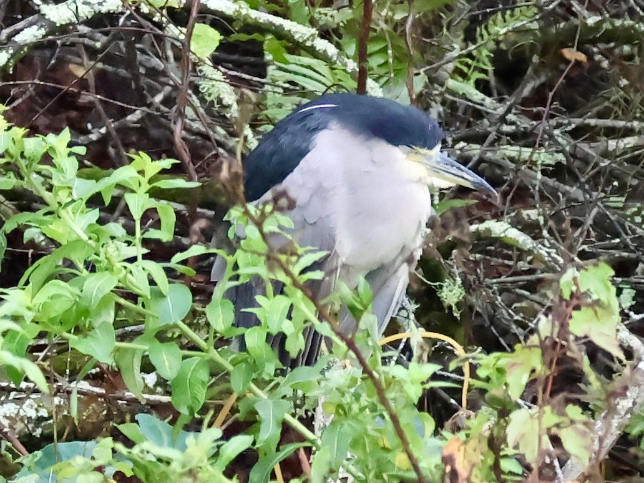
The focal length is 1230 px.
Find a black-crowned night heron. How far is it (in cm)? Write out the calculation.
Location: (351, 197)
Opposite edges: (281, 359), (396, 103)
Size in the image = sqrt((396 - 281)^2 + (359 - 103)^2) = 281 px
True size ≈ 25.0 cm
Distance from the camera = focal length * true size / size in the image = 1230 * 25.0 / 281 = 109.4 cm
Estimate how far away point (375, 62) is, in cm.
120.3
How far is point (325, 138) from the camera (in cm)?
108.8
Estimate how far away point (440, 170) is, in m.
1.089
